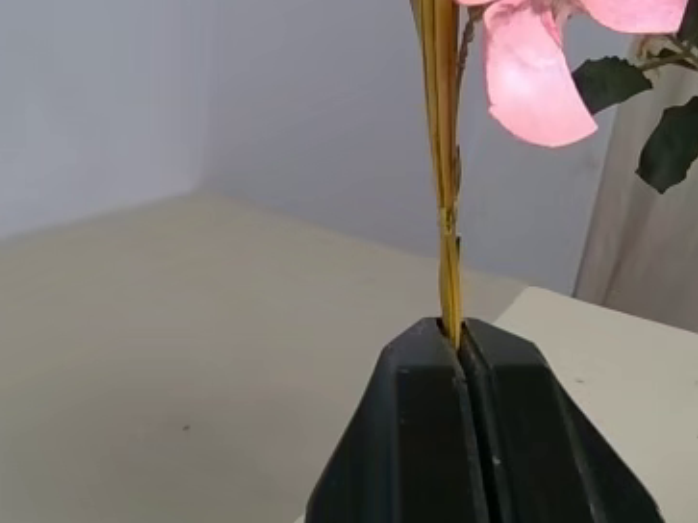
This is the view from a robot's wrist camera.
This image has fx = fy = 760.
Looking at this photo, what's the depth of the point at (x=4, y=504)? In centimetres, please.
Close to 31.6 cm.
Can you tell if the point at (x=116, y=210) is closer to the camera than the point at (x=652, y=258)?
yes
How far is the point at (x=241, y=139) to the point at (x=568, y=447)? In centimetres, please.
Around 82.8 cm, point to point.
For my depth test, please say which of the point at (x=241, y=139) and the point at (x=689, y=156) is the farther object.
That's the point at (x=241, y=139).
